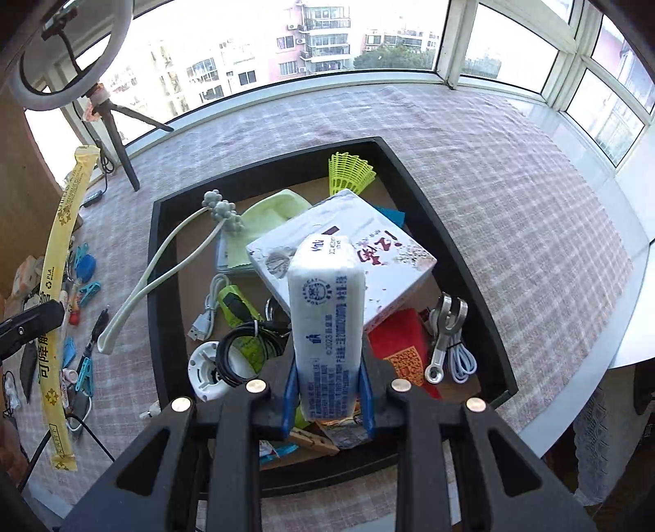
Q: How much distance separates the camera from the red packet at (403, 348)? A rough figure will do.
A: The depth is 196 mm.
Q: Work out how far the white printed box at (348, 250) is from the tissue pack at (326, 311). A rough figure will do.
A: Somewhere around 23 mm.
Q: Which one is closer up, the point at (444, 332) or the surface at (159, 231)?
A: The point at (444, 332) is nearer.
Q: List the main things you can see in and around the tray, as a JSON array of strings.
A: ["black tray", "yellow-green shuttlecock", "white printed box", "white plastic-wrapped pack with blue print", "white headband-like loop", "black cable", "white cable", "metal hand tool", "red packet", "long yellow packet", "checked tablecloth", "small tripod"]
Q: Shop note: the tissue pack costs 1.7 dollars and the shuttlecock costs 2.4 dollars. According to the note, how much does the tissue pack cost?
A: 1.7 dollars
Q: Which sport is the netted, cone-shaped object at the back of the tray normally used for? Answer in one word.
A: Badminton
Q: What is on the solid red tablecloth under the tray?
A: The tablecloth isn't solid red; it has a pale checked pattern, and it holds the tray along with various tools and small items.
